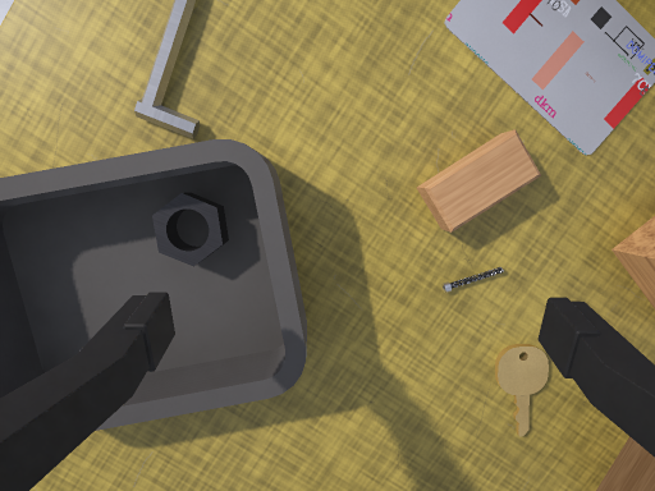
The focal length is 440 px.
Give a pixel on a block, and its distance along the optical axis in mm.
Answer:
(479,180), 176 mm

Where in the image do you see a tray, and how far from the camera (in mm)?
(118,258), 189 mm

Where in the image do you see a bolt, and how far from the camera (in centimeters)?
(471,279), 19.5 centimeters

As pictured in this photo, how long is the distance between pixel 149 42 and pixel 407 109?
0.110m

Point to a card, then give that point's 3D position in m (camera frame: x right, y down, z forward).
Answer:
(563, 59), at (0.100, -0.079, 0.186)

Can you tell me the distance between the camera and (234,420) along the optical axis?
20.4 cm

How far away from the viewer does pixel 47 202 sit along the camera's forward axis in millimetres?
185

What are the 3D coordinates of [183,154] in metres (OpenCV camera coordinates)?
(-0.050, -0.032, 0.155)

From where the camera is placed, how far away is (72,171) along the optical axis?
6.07 inches

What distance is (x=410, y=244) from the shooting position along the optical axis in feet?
0.642

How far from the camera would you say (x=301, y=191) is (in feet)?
0.626

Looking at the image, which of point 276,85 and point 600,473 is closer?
point 276,85

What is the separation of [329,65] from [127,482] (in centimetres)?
21.0

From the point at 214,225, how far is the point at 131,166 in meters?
0.037

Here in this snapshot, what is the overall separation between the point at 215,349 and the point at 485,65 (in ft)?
0.555

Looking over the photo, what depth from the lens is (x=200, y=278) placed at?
191mm

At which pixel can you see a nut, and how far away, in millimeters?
[172,235], 180 millimeters

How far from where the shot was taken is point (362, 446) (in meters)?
0.208

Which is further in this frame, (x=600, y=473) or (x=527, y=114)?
(x=600, y=473)

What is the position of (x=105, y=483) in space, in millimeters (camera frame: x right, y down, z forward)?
(-104, 111, 206)

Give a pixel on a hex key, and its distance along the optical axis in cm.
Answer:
(164, 72), 17.6 cm

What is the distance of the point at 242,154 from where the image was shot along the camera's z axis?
0.155m
